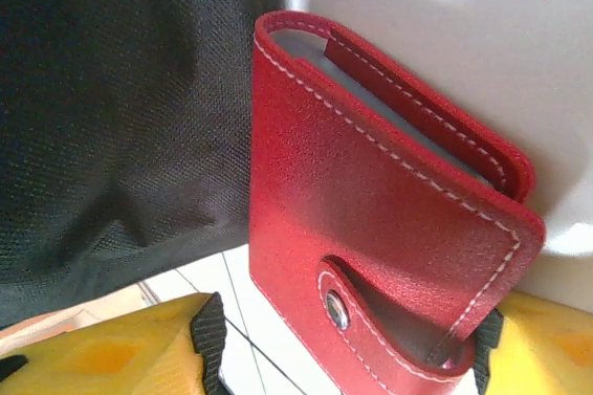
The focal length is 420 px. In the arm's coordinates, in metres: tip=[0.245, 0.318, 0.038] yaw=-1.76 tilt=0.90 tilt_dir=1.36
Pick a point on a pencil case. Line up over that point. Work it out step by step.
Pencil case: at (367, 249)
Where the gripper would land: (349, 308)
Offset right in the picture ≈ 0.002 m
Offset up in the picture ≈ 0.017 m
Picture right, in the arm's axes = (cos(yaw), sin(yaw)) = (cos(-1.76), sin(-1.76)) = (-0.188, -0.982)
Picture up, in the arm's axes = (-sin(yaw), cos(yaw)) = (0.982, -0.188)
Move = offset right · picture right + offset up · picture up = 0.002 · (-0.188, -0.982) + 0.017 · (0.982, -0.188) = (0.016, -0.005) m
Goal = tip + move = (0.245, 0.318) + (0.016, -0.005) = (0.261, 0.313) m
Distance to move = √(0.016² + (-0.005)²) = 0.017 m
Lined up already (within 0.02 m)? 0.017 < 0.02, so yes
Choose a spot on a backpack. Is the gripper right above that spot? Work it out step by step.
Backpack: at (105, 93)
Where the gripper would land: (349, 308)
Offset right in the picture ≈ -0.062 m
Offset up in the picture ≈ 0.043 m
Picture right, in the arm's axes = (cos(yaw), sin(yaw)) = (cos(-1.76), sin(-1.76)) = (-0.188, -0.982)
Picture up, in the arm's axes = (-sin(yaw), cos(yaw)) = (0.982, -0.188)
Move = offset right · picture right + offset up · picture up = -0.062 · (-0.188, -0.982) + 0.043 · (0.982, -0.188) = (0.054, 0.053) m
Goal = tip + move = (0.245, 0.318) + (0.054, 0.053) = (0.299, 0.371) m
Distance to move = √(0.054² + 0.053²) = 0.076 m
Lined up (within 0.02 m)? 0.076 ≥ 0.02, so no
